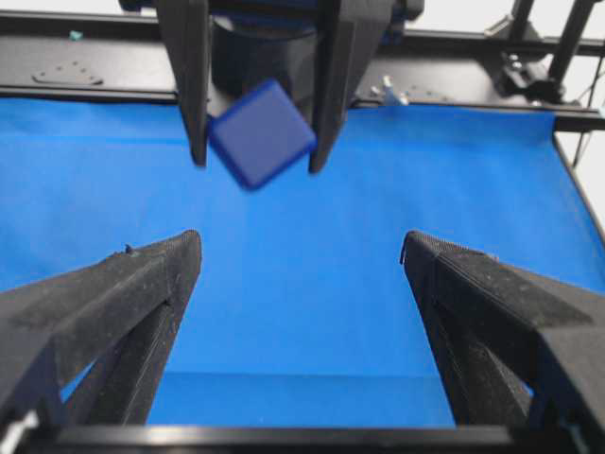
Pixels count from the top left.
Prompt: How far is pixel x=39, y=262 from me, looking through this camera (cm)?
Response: ~45.9 cm

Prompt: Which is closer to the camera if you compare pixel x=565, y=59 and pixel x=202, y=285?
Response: pixel x=202, y=285

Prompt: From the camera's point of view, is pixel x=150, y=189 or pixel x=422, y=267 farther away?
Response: pixel x=150, y=189

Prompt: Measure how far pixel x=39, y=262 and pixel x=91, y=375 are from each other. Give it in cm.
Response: ~36.2 cm

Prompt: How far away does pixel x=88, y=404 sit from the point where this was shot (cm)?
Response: ~12.5 cm

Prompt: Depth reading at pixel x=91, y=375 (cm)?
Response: ~13.0 cm

